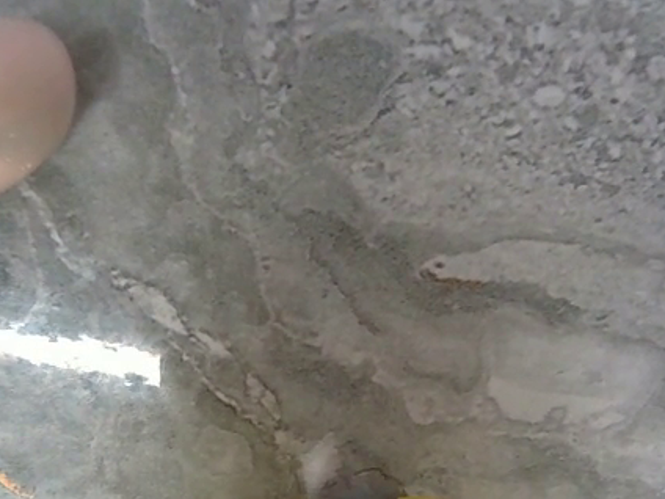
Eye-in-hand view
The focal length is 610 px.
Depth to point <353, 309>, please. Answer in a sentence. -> In camera coordinates, point <353, 309> has a depth of 3.1 in.
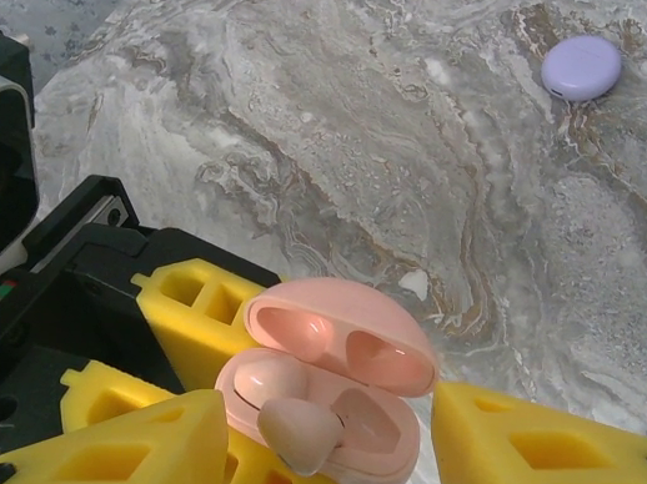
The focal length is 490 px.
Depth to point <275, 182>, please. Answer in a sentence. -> In camera coordinates, point <275, 182> has a depth of 15.8 in.
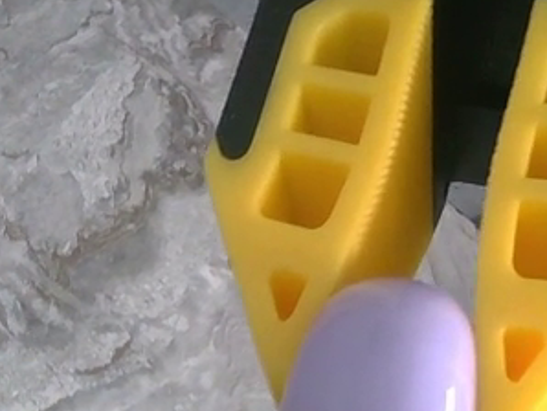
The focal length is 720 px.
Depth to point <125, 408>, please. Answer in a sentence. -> In camera coordinates, point <125, 408> has a depth of 15.1 in.
